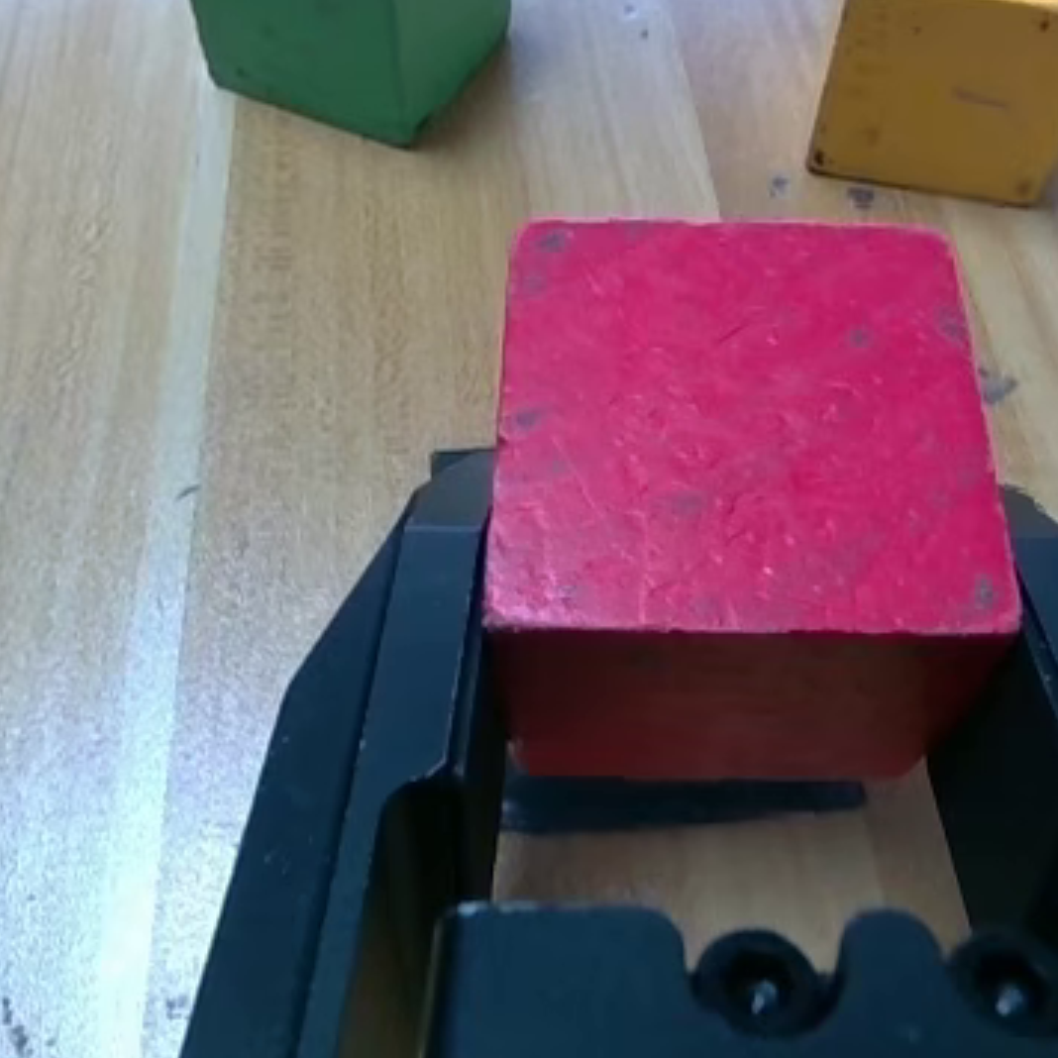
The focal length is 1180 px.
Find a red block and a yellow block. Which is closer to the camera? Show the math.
Red block: pixel (753, 563), depth ~ 9.3 cm
Yellow block: pixel (976, 28), depth ~ 17.7 cm
Depths: 9.3 < 17.7
Answer: red block
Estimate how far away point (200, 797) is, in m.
0.135
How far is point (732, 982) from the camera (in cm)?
6.2
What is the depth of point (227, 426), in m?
0.166
